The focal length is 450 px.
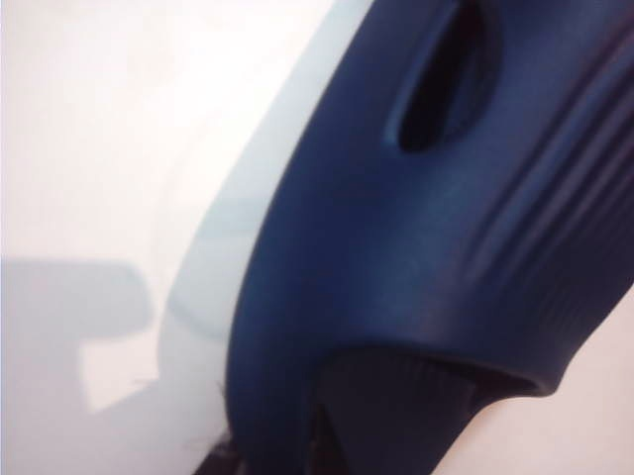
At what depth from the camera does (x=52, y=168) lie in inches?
6.49

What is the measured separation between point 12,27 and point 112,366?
13.1 centimetres

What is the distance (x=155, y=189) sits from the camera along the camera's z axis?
6.71 inches

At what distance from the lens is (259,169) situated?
177 millimetres

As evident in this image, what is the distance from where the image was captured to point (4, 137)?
163 millimetres

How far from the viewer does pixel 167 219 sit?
171mm

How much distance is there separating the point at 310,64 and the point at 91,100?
84 mm

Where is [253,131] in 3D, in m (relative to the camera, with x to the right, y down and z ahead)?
(-0.029, -0.043, 0.177)

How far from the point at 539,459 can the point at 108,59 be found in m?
0.236

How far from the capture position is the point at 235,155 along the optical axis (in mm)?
176

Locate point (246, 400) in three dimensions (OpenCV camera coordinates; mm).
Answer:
(-20, 40, 113)

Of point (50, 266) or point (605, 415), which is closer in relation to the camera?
point (50, 266)

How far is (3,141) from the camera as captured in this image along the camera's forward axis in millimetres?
163

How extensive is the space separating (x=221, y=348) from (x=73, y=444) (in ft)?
0.197

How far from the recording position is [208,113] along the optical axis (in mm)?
175

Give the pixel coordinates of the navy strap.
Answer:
(446, 217)

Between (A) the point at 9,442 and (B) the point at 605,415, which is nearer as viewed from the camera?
(A) the point at 9,442
